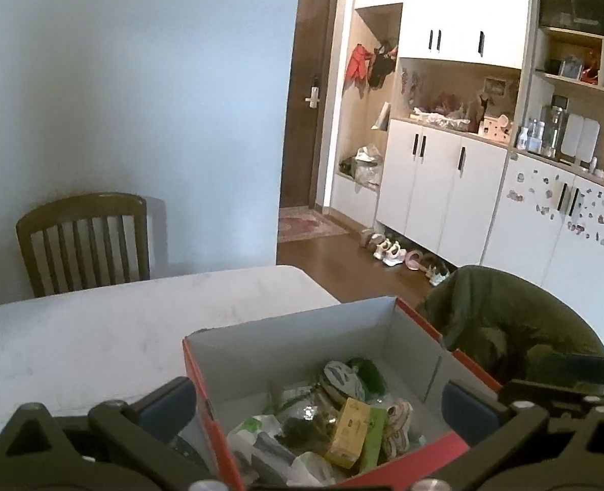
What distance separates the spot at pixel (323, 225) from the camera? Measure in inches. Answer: 118.4
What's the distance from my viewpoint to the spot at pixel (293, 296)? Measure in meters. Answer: 0.642
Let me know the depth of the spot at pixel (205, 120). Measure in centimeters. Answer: 119.9
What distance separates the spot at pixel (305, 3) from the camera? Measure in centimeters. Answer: 255.8
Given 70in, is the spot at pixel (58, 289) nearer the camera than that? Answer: yes
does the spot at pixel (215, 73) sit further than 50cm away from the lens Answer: yes
